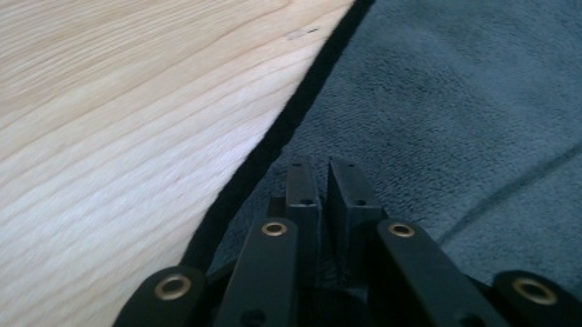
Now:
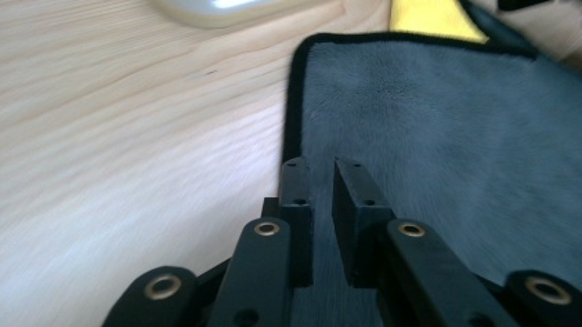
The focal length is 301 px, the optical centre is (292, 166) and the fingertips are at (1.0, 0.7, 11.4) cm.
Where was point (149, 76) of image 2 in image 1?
[248, 35]
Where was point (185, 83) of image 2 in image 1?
[287, 43]
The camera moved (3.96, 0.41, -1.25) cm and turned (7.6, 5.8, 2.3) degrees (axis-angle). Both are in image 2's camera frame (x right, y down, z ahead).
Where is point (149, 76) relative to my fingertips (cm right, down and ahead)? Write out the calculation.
In image 1: (248, 35)
Lens distortion: small
Corrected for the turn = (248, 35) rotated by (-7.6, -5.8, -2.3) degrees = (215, 80)
Parallax in x = 215 − 149 = 66 px
Pixels from centre = 215 − 292 = -77 px
Depth = (focal length × move right − pixels from centre × move ahead) ÷ parallax = (301 × 3.96 − (-77) × (-1.25)) ÷ 66 = (1191.96 − 96.25) ÷ 66 = 1095.71 ÷ 66 = 16.6 cm
Right of the camera = (x − centre x) × depth ÷ focal length = (149 − 292) × 16.6 ÷ 301 = -7.9 cm
Down from the camera = (y − centre y) × depth ÷ focal length = (76 − 166) × 16.6 ÷ 301 = -5.0 cm
Offset = (right, down, depth) − fingertips = (-7.9, -5.0, 16.6) − (1.0, 0.7, 11.4) = (-8.9, -5.7, 5.2) cm
Between the fingers? no
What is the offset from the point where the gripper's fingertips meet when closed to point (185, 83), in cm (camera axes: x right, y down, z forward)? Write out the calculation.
In image 1: (287, 43)
Lens distortion: small
Corrected for the turn = (287, 43) rotated by (-7.6, -5.8, -2.3) degrees = (253, 88)
Parallax in x = 253 − 185 = 68 px
Pixels from centre = 253 − 292 = -39 px
Depth = (focal length × move right − pixels from centre × move ahead) ÷ parallax = (301 × 3.96 − (-39) × (-1.25)) ÷ 68 = (1191.96 − 48.75) ÷ 68 = 1143.21 ÷ 68 = 16.8 cm
Right of the camera = (x − centre x) × depth ÷ focal length = (185 − 292) × 16.8 ÷ 301 = -6.0 cm
Down from the camera = (y − centre y) × depth ÷ focal length = (83 − 166) × 16.8 ÷ 301 = -4.6 cm
Offset = (right, down, depth) − fingertips = (-6.0, -4.6, 16.8) − (1.0, 0.7, 11.4) = (-7.0, -5.3, 5.4) cm
Between the fingers? no
